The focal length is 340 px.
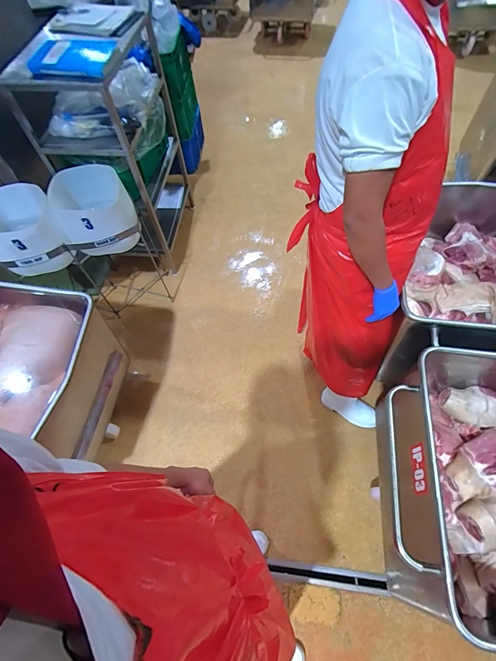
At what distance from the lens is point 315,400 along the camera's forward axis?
61.40 inches

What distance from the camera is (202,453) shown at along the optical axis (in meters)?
1.465

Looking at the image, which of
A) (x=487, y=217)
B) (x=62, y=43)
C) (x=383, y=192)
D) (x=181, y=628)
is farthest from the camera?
(x=487, y=217)

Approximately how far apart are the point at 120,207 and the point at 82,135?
328 millimetres

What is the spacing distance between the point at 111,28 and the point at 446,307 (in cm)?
172.0

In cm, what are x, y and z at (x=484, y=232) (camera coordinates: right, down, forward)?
(99.7, -41.5, 143.2)

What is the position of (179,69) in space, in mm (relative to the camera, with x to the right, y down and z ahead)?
(-406, -1555, 2025)

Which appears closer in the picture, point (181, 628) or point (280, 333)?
point (181, 628)

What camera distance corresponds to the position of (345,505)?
4.380 ft

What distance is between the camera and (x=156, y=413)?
1.563m

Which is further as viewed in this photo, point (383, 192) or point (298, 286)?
point (298, 286)

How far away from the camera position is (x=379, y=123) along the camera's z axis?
0.606 metres

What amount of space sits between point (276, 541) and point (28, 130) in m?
1.876

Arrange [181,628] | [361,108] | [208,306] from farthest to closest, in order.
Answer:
[208,306] > [361,108] > [181,628]

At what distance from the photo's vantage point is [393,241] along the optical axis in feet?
2.972

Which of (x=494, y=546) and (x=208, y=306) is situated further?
(x=208, y=306)

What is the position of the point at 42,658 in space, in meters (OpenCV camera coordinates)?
(-0.115, 0.183, 0.190)

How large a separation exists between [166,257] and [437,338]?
1398 millimetres

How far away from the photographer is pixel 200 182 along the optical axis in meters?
2.267

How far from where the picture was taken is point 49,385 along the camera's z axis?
1027mm

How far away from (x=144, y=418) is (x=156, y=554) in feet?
4.303

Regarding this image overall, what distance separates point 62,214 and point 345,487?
4.967ft

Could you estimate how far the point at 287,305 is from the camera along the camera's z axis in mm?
1826
